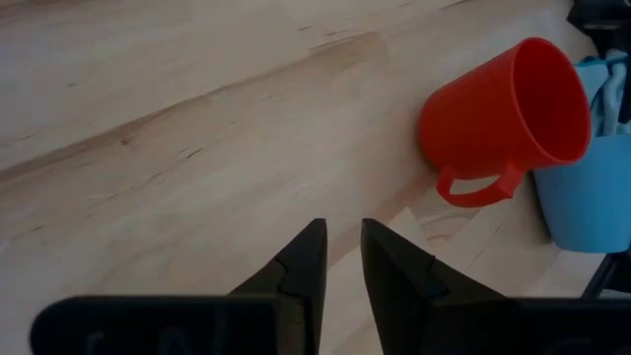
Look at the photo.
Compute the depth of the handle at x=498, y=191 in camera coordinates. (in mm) approx. 192 millimeters
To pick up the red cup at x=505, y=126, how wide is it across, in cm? approx. 7.9 centimeters
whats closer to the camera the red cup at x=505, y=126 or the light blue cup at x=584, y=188 the red cup
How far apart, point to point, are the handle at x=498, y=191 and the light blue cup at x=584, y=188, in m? approx. 0.160 meters
